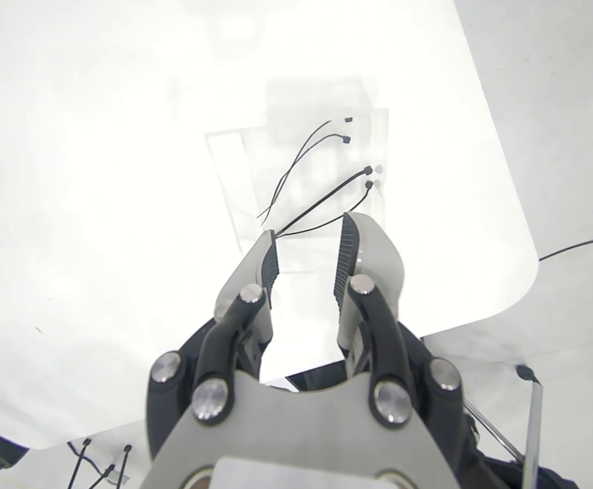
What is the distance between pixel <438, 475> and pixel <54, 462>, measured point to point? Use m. Estimated: 4.102 metres.
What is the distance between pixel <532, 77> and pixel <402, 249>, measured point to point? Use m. Estimated: 0.869 metres.
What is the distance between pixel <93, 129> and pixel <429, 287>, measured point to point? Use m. Estimated: 0.294 metres.
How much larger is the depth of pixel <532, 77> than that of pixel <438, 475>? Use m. My estimate is 0.576 metres.
